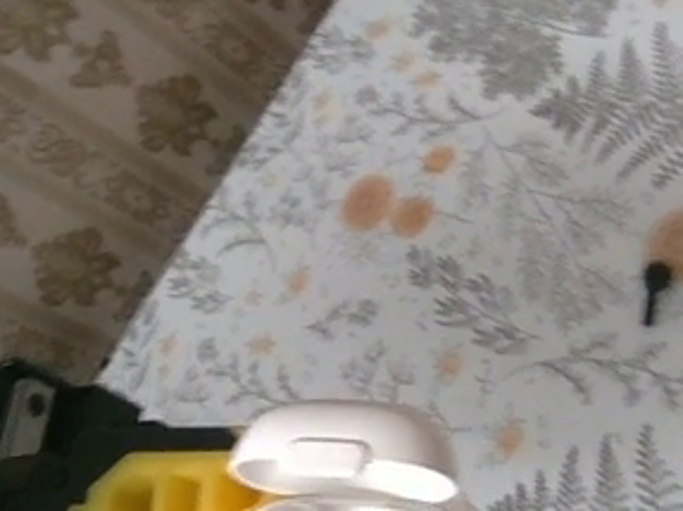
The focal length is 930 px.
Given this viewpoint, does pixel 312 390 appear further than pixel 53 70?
No

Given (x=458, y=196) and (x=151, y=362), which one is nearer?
(x=458, y=196)

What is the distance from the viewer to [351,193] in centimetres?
60.9

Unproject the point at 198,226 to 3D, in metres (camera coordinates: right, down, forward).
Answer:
(-0.103, -0.021, 0.696)

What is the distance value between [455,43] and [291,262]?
18.0cm

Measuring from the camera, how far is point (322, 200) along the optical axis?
0.623m

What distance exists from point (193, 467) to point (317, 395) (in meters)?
0.348

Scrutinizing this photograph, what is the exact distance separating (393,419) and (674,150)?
347 millimetres

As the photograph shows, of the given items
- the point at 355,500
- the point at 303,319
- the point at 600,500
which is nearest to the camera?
the point at 355,500

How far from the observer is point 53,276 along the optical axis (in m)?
0.730

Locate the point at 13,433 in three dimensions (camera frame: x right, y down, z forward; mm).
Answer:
(-80, 44, 235)

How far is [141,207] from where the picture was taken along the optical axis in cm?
75.4

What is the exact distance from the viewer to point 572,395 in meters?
0.452

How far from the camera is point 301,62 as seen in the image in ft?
2.301

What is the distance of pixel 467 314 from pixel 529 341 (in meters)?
0.044

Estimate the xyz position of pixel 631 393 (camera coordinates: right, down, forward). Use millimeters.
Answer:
(139, 66, 433)

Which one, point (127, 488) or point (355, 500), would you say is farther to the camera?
point (127, 488)

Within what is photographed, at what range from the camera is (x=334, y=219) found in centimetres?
60.8

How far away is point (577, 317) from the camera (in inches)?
18.42

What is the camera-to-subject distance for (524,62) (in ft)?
1.845

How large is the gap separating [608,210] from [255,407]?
249mm

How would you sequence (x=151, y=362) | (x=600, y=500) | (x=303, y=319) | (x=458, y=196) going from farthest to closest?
(x=151, y=362), (x=303, y=319), (x=458, y=196), (x=600, y=500)

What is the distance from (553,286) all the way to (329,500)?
32.1cm
